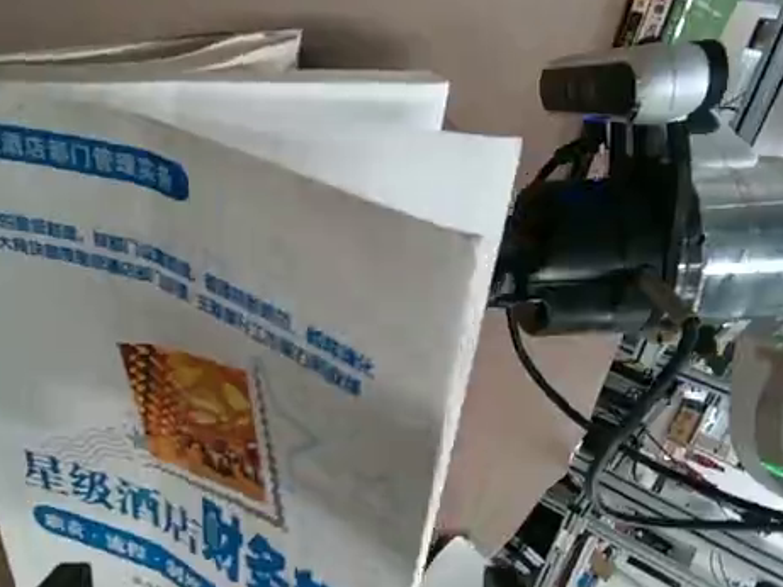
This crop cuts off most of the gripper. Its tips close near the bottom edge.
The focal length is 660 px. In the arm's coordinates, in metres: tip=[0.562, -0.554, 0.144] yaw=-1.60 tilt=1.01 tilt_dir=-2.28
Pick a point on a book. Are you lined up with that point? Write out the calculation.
Book: at (206, 257)
Spot straight below the gripper: (93, 423)
Error right in the image ≈ 0.021 m
Error up in the image ≈ 0.061 m
Image right, in the arm's axes = (cos(yaw), sin(yaw)) = (cos(-1.60), sin(-1.60)) = (-0.029, -1.000)
Image up, in the arm's axes = (-sin(yaw), cos(yaw)) = (1.000, -0.029)
Move = error right * image right + error up * image up = 0.021 * (-0.029, -1.000) + 0.061 * (1.000, -0.029) = (0.060, -0.023) m
Target = tip + move = (0.562, -0.554) + (0.060, -0.023) = (0.622, -0.577) m
Length of the move = sqrt(0.060^2 + (-0.023)^2) = 0.064 m
Lined up (within 0.02 m)? 0.064 >= 0.02, so no
